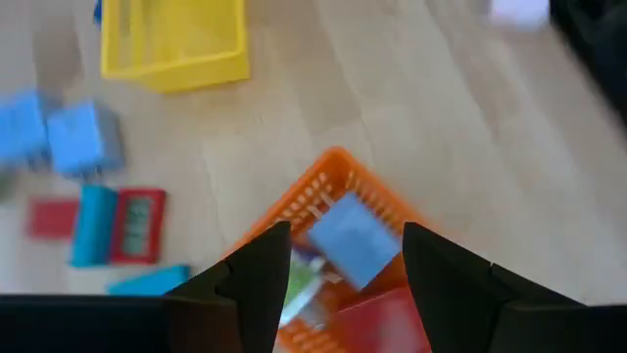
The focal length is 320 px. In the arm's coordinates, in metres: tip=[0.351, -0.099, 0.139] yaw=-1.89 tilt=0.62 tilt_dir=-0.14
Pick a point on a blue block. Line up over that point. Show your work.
Blue block: at (352, 240)
Spot straight below the gripper: (352, 250)
Offset right in the picture ≈ 0.000 m
Offset up in the picture ≈ 0.007 m
Picture right, in the arm's axes = (cos(yaw), sin(yaw)) = (cos(-1.89), sin(-1.89)) = (-0.314, -0.949)
Picture up, in the arm's axes = (-sin(yaw), cos(yaw)) = (0.949, -0.314)
Move = offset right * picture right + offset up * picture up = 0.000 * (-0.314, -0.949) + 0.007 * (0.949, -0.314) = (0.007, -0.002) m
New position = tip + move = (0.351, -0.099) + (0.007, -0.002) = (0.358, -0.101) m
Length of the move = sqrt(0.007^2 + (-0.002)^2) = 0.007 m
Lined up to begin with (within 0.02 m)? 0.007 < 0.02, so yes
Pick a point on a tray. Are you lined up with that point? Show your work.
Tray: at (334, 171)
Spot straight below the gripper: (352, 250)
Offset right in the picture ≈ -0.011 m
Offset up in the picture ≈ 0.054 m
Picture right, in the arm's axes = (cos(yaw), sin(yaw)) = (cos(-1.89), sin(-1.89)) = (-0.314, -0.949)
Picture up, in the arm's axes = (-sin(yaw), cos(yaw)) = (0.949, -0.314)
Move = offset right * picture right + offset up * picture up = -0.011 * (-0.314, -0.949) + 0.054 * (0.949, -0.314) = (0.055, -0.007) m
New position = tip + move = (0.351, -0.099) + (0.055, -0.007) = (0.406, -0.106) m
Length of the move = sqrt(0.055^2 + (-0.007)^2) = 0.055 m
Lined up (within 0.02 m)? 0.055 >= 0.02, so no
